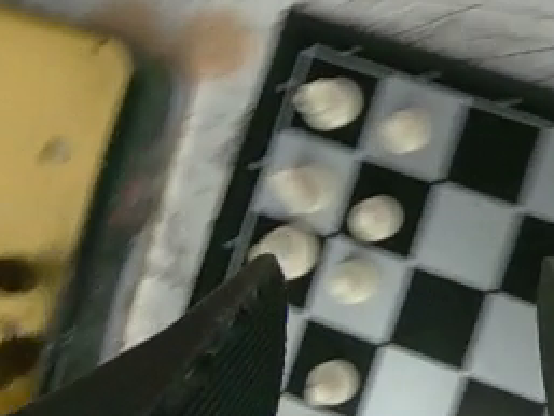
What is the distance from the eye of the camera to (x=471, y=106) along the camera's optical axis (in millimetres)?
336

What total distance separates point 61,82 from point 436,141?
160mm

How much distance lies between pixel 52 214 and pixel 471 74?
18.1 centimetres

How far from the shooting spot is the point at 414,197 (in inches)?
13.46

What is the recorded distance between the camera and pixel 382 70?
346mm

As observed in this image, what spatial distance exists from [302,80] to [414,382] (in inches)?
4.73

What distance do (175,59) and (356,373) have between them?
0.480 feet

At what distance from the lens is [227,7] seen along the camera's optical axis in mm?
382

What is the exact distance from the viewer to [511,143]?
331mm

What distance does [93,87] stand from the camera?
39.4cm

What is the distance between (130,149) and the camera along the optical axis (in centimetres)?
34.6

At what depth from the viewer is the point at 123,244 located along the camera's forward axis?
14.53 inches

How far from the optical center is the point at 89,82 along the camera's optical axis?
395 mm

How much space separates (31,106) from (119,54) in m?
0.08

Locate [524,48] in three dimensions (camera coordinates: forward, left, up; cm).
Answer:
(34.6, -9.5, 6.1)

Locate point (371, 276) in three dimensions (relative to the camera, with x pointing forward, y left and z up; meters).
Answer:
(0.345, -0.036, -0.025)

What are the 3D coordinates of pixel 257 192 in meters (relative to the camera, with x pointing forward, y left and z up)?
(0.360, 0.006, 0.006)
